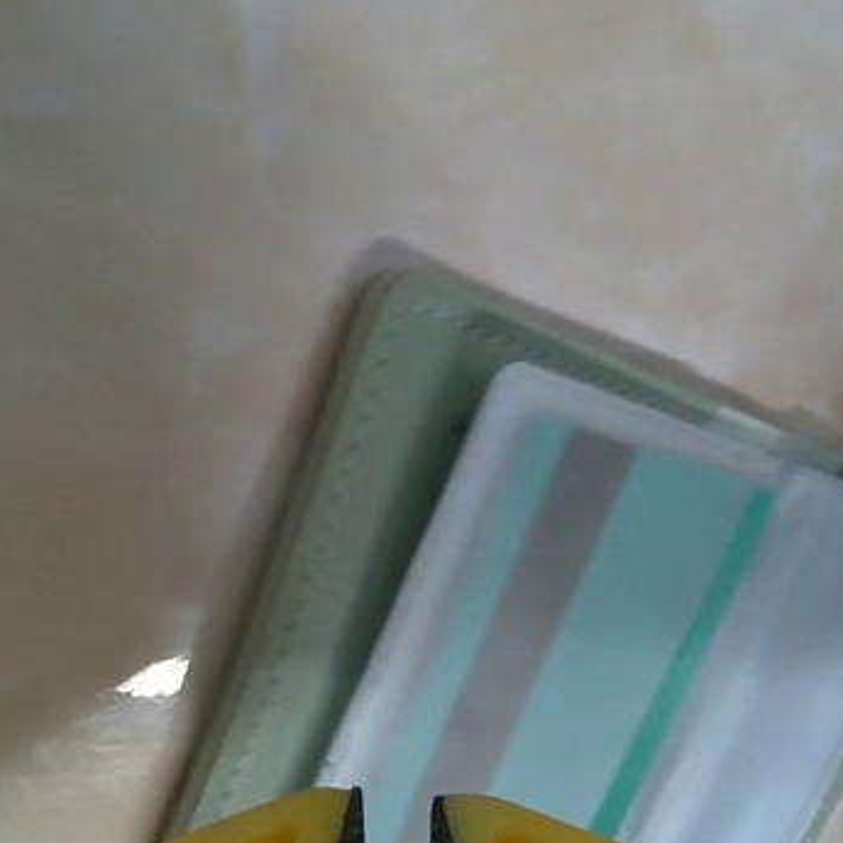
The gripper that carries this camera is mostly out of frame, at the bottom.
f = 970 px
the card holder at 331,504 L-R distance from jaws = left by 0.8 cm
the card holder at 331,504 up/down offset (gripper frame) = up by 2.4 cm
